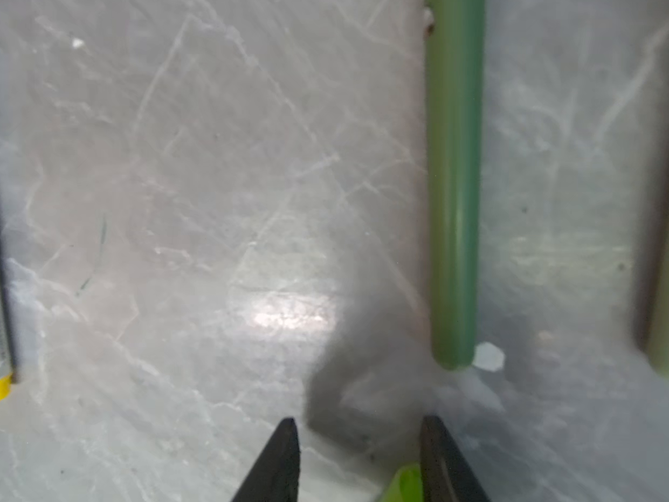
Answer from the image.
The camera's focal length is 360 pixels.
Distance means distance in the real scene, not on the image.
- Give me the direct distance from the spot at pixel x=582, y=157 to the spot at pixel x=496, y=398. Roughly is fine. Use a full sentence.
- The Euclidean distance from the spot at pixel x=582, y=157 to the spot at pixel x=496, y=398 measures 0.06 meters.
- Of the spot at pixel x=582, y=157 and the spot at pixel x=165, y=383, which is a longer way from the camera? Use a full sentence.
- Of the spot at pixel x=582, y=157 and the spot at pixel x=165, y=383, the one farther from the camera is the spot at pixel x=165, y=383.
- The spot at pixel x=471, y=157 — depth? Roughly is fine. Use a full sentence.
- From the look of it, the spot at pixel x=471, y=157 is 0.07 meters from the camera.
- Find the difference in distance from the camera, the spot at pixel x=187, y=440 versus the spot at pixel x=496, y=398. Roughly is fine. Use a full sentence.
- How much farther the spot at pixel x=187, y=440 is than the spot at pixel x=496, y=398 from the camera: 0.03 meters.
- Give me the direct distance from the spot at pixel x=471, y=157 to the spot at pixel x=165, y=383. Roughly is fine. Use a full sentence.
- The distance from the spot at pixel x=471, y=157 to the spot at pixel x=165, y=383 is 0.11 meters.
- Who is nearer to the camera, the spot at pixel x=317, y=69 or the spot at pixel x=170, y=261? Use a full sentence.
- Between the spot at pixel x=317, y=69 and the spot at pixel x=170, y=261, the one more in the foreground is the spot at pixel x=317, y=69.
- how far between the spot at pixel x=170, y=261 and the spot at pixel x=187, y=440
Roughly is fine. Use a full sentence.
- A straight line from the spot at pixel x=170, y=261 to the spot at pixel x=187, y=440 would be 0.05 meters long.
